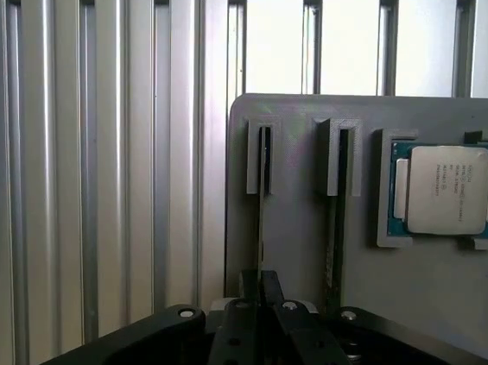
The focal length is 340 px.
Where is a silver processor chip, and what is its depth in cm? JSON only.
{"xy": [449, 175], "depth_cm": 15.9}
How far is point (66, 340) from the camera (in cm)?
19.0
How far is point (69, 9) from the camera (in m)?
0.181
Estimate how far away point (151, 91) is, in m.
0.183
